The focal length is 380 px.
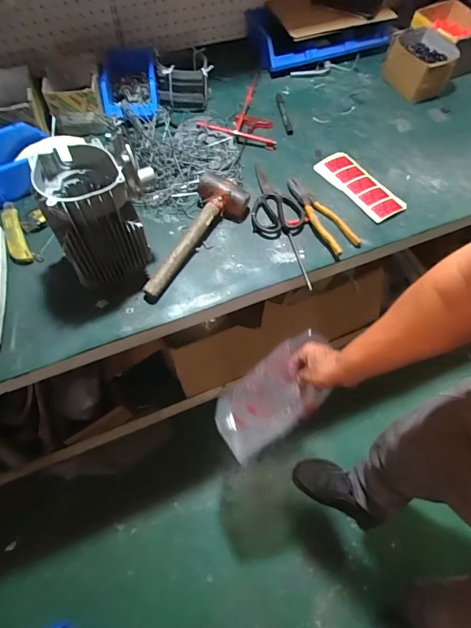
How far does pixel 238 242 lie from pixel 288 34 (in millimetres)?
628

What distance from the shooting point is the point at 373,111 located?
926mm

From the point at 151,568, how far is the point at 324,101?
4.383 ft

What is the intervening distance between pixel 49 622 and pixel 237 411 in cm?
81.1

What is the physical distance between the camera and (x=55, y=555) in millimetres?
1068

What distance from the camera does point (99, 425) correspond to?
112.0 centimetres

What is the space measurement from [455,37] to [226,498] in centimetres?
139.9

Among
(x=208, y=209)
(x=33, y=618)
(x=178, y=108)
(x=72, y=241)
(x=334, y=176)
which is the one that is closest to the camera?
(x=72, y=241)

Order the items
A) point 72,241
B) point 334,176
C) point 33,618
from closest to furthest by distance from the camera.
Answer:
1. point 72,241
2. point 334,176
3. point 33,618

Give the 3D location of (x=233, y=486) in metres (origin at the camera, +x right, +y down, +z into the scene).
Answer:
(-0.005, 0.535, 1.176)

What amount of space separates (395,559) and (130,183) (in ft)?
3.85

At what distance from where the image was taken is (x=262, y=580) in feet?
3.46

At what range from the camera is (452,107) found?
3.079ft

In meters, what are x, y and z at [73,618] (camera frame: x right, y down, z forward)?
(-0.428, 0.806, 1.004)

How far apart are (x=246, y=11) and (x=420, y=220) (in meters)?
0.75

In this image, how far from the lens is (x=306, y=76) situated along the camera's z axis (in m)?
0.99

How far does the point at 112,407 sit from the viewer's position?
1.13 meters

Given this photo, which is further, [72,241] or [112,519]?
[112,519]

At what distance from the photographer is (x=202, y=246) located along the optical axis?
712 mm

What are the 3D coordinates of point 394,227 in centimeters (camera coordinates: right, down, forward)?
(31.2, -16.9, 74.3)

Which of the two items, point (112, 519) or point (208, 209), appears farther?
point (112, 519)

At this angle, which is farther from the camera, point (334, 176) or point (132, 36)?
point (132, 36)

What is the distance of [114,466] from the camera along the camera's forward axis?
3.898 ft
